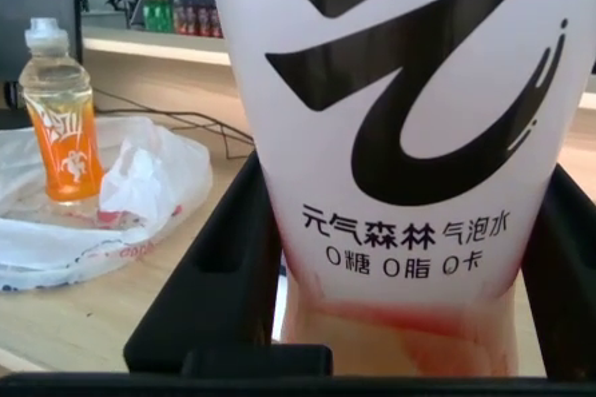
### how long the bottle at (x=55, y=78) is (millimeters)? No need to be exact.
218 mm

